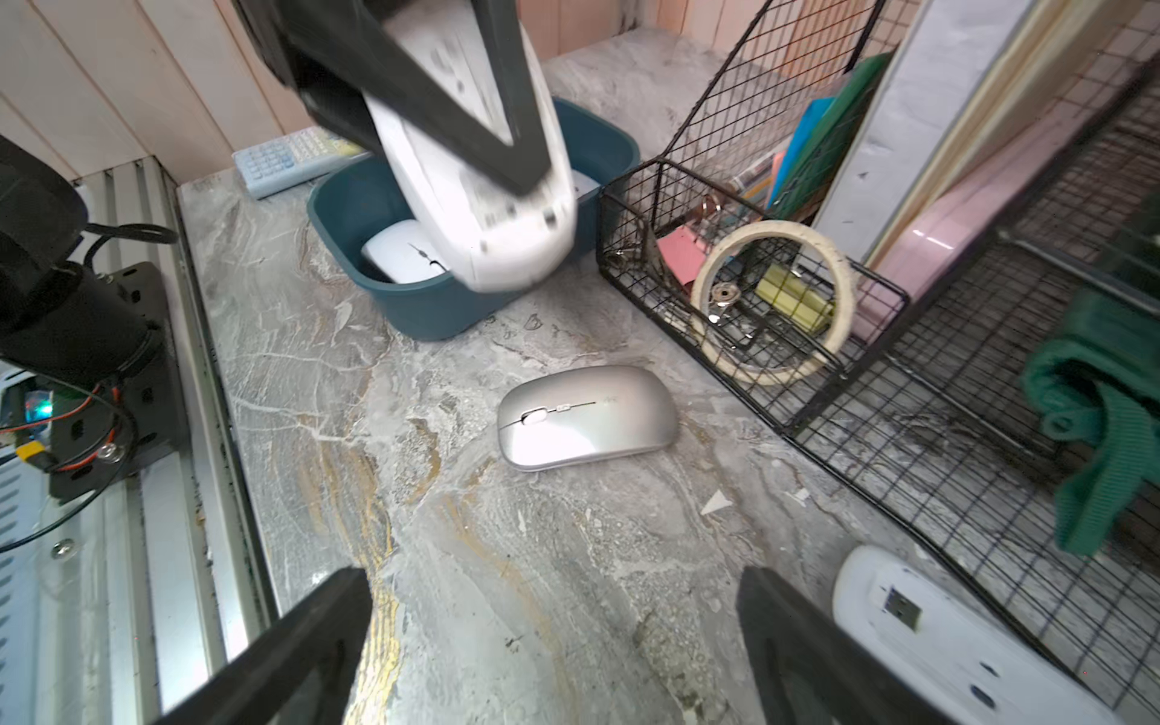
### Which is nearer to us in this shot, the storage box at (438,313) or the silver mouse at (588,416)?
The silver mouse is nearer the lens.

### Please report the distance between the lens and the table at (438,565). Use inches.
Close to 8.7 in.

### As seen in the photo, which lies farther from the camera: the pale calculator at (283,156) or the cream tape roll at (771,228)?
The pale calculator.

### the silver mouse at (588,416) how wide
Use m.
Just about 0.057 m.

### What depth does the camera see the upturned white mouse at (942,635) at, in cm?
It's about 17.6 cm away.

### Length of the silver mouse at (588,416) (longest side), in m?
Maybe 0.111 m.

